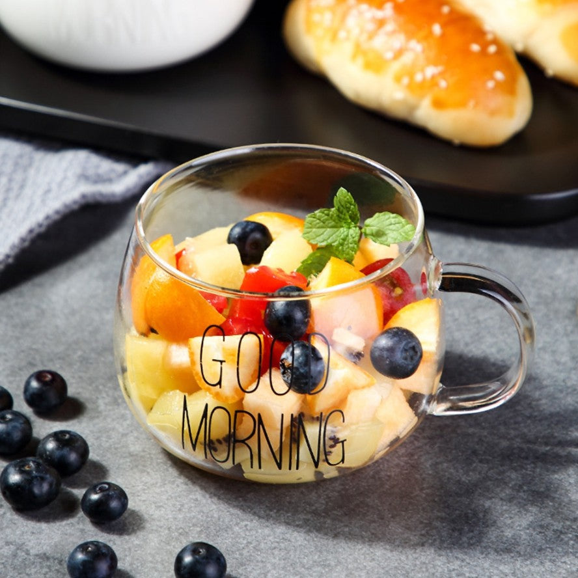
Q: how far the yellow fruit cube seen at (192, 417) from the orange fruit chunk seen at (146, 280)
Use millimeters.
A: Best guess: 45 mm.
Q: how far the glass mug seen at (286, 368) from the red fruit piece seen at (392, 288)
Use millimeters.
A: Best guess: 44 mm.
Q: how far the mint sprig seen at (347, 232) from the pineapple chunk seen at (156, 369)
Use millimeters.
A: Best guess: 77 mm.
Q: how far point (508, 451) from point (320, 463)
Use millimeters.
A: Best guess: 74 mm.
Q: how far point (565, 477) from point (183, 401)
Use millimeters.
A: Best guess: 131 mm.
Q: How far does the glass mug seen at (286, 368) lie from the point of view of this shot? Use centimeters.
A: The camera is 39.6 cm from the glass mug seen at (286, 368).
